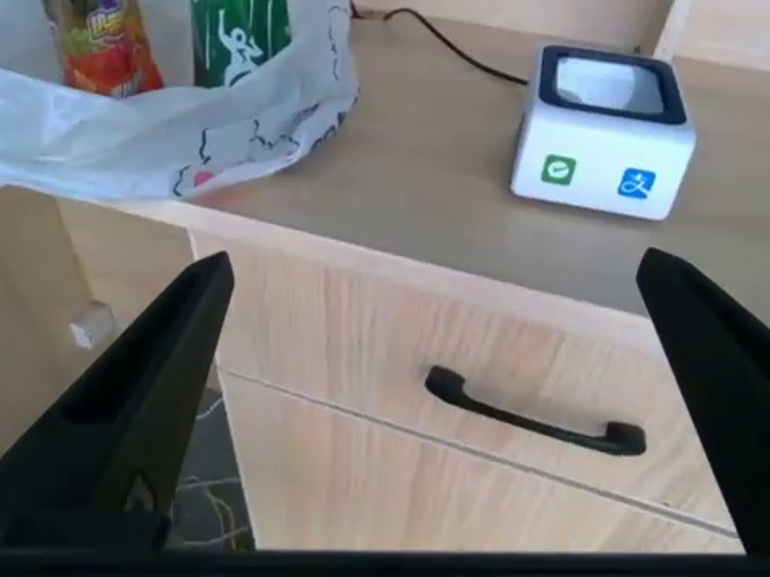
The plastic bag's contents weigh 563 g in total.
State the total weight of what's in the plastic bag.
563 g
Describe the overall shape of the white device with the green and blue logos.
Boxy, roughly cube-shaped
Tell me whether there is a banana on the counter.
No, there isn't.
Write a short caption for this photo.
Gripper facing a wooden counter and drawers
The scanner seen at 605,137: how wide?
3.8 inches
